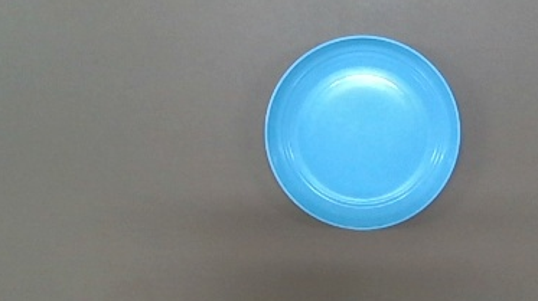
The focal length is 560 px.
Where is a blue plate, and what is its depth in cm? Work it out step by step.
Position in the image: (361, 131)
Opposite edges: (266, 133), (459, 133)
Apparent size = 459 - 266 = 193 px
Real size ≈ 19.5 cm
Distance = focal length · real size / apparent size = 560 · 19.5 / 193 = 56.6 cm
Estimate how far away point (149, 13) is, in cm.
58.1
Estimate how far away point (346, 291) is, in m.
0.607
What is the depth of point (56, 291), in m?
0.616
